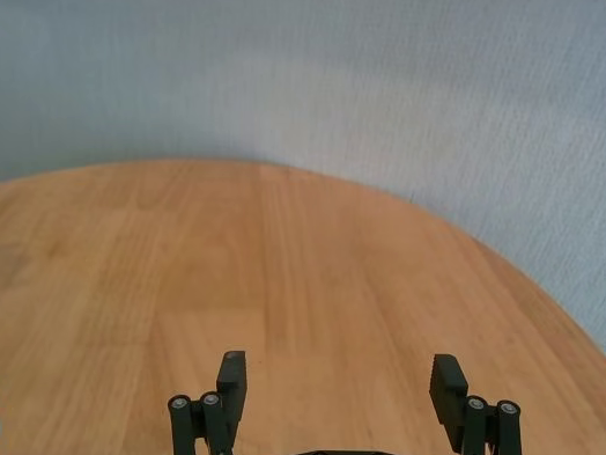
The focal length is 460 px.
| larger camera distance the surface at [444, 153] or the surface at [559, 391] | the surface at [444, 153] |
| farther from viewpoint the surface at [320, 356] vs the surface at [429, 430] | the surface at [320, 356] |
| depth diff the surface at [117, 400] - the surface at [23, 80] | -37.2 cm |
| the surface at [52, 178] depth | 46.0 cm |
